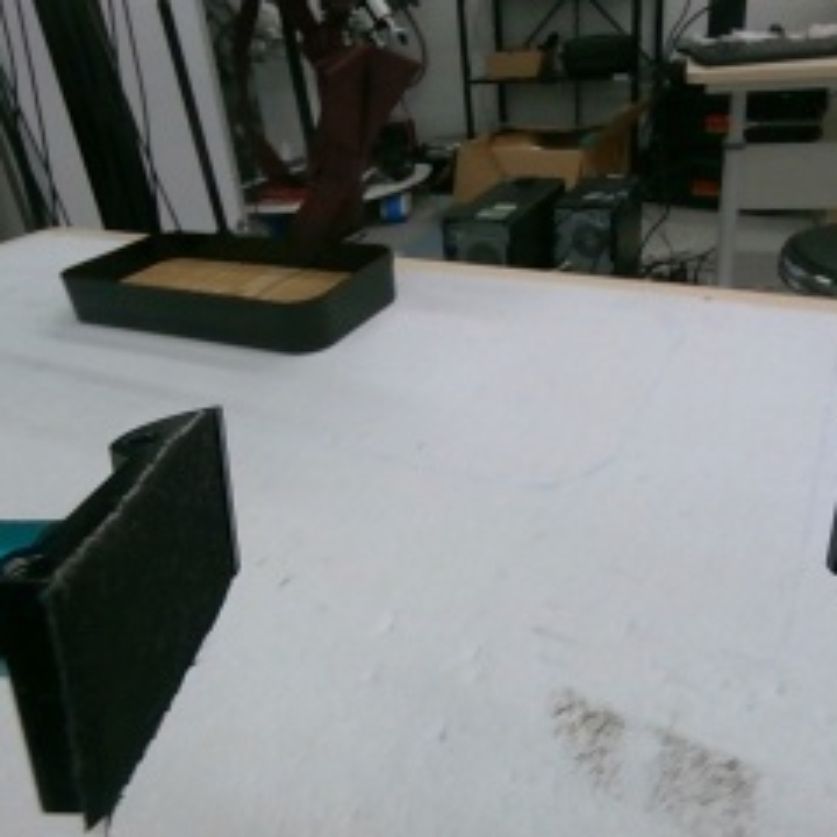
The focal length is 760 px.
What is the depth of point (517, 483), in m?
0.285
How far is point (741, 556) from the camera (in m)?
0.239
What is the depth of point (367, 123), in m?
0.404
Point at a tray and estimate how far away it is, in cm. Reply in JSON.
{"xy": [228, 305], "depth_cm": 40.8}
